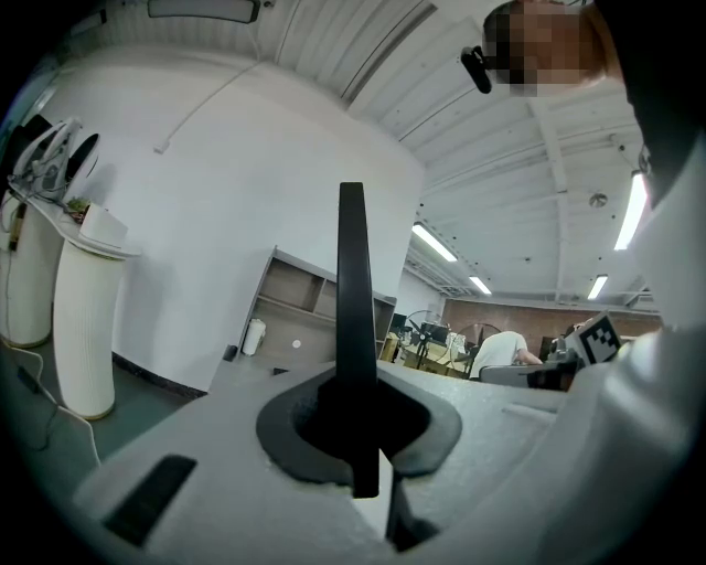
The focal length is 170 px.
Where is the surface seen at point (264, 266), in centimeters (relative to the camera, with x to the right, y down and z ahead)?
(-49.9, -7.6, 86.5)

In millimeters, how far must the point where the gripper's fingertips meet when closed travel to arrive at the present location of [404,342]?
3430

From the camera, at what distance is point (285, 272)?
36.49 inches

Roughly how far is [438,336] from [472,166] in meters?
2.435

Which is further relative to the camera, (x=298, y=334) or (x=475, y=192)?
(x=475, y=192)

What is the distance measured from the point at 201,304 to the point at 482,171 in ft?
9.055

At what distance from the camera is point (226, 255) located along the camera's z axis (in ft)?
2.498

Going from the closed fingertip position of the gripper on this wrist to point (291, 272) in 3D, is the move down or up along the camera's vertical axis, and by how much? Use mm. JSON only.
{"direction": "up", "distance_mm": 101}

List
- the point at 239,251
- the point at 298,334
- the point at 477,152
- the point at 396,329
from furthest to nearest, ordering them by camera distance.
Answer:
the point at 396,329, the point at 477,152, the point at 298,334, the point at 239,251

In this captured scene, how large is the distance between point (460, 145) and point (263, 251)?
6.829ft

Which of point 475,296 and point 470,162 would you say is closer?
point 470,162

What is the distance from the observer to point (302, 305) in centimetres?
98.1

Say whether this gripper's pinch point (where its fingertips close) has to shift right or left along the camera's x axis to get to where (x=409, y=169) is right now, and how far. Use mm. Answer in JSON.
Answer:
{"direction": "right", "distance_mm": 566}

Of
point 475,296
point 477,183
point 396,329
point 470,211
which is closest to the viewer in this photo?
point 477,183

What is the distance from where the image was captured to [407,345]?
2934 mm

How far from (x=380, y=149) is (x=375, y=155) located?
0.354ft

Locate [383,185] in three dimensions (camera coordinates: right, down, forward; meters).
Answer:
(0.251, -0.793, 1.281)

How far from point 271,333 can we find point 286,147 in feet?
3.912

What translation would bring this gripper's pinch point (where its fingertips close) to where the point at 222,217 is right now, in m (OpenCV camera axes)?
(-0.722, -0.392, 0.628)

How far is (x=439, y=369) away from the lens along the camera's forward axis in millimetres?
2254

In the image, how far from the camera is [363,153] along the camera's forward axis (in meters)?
1.184

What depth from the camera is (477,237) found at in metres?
2.525

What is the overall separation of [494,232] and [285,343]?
10.571 ft

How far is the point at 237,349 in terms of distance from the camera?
0.760 meters

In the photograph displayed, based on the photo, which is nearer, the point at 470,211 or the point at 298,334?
the point at 298,334

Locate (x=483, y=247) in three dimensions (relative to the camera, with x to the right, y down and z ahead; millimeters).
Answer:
(2490, -619, 2684)

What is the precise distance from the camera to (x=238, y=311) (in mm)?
797
